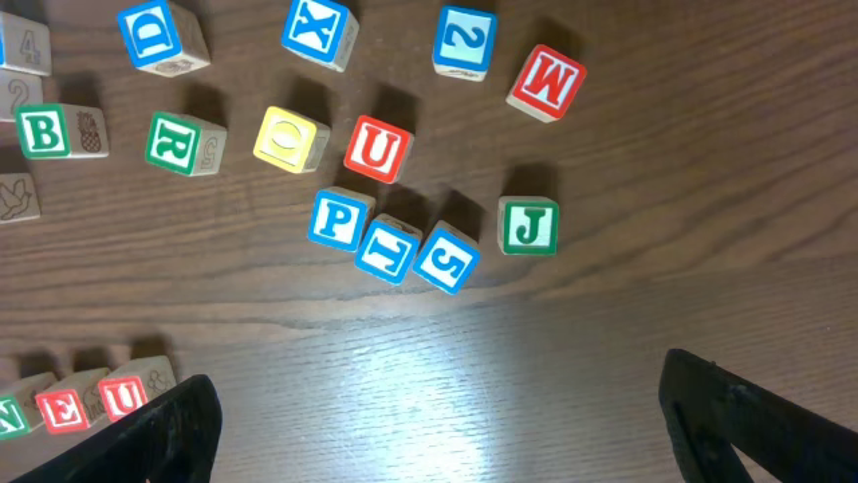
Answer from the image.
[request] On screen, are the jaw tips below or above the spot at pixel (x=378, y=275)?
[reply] below
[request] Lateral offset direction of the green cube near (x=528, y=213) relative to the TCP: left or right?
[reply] right
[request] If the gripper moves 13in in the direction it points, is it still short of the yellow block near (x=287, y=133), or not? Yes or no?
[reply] no
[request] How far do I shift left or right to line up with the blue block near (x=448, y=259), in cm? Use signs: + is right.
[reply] 1.3
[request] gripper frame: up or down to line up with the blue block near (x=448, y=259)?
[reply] down
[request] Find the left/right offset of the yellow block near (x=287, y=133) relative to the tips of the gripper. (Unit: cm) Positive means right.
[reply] -7.8
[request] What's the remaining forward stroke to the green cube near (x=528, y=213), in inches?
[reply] 6.1
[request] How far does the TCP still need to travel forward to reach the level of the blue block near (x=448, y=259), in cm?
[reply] 15.1
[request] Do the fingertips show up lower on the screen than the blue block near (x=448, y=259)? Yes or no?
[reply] yes
